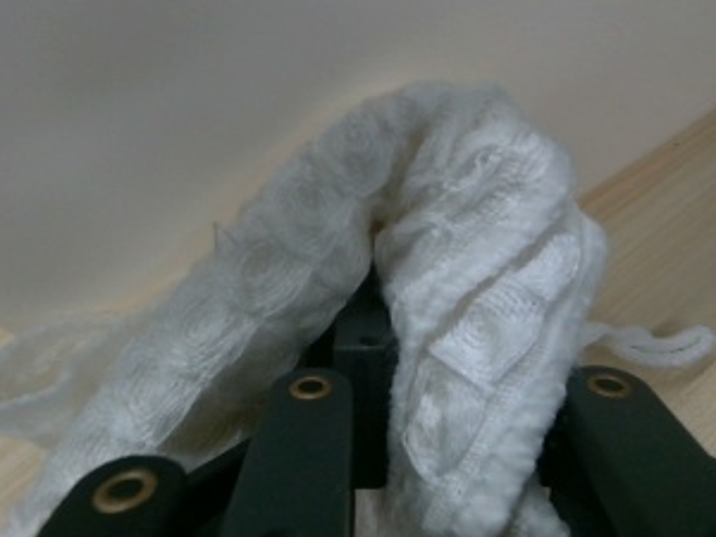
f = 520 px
Query: Is the surface at (662, 294) located more distant from the camera compared to the surface at (576, 263)?
Result: Yes.
Query: is the surface at (416, 457) further away than 20 cm from cam
Result: No.
Query: How far does the bunched white cloth at (454, 220) lie from the point of view of this shot?
Result: Roughly 7.6 cm.
Query: dist the surface at (156, 402) to the bunched white cloth at (454, 220)?
Result: Roughly 5.1 cm.
Query: How long would a straight line from the surface at (165, 440) to the surface at (416, 457) be?
Result: It's about 3.7 cm.
Query: Estimate the distance between the camera and the surface at (165, 440).
Result: 7.8 cm or so.
Query: The surface at (488, 332) is how far from the camera?
Result: Approximately 7.1 cm.
Query: Find the depth of the surface at (390, 139).
Result: That's 7.9 cm.
